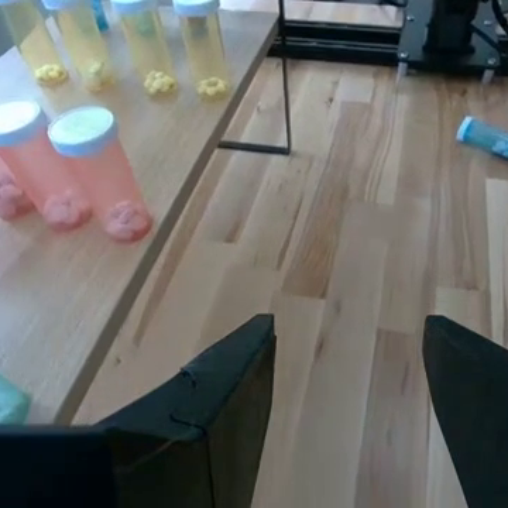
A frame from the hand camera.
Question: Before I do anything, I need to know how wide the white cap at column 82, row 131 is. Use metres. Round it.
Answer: roughly 0.03 meters

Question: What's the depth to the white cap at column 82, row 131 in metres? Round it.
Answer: roughly 0.18 meters

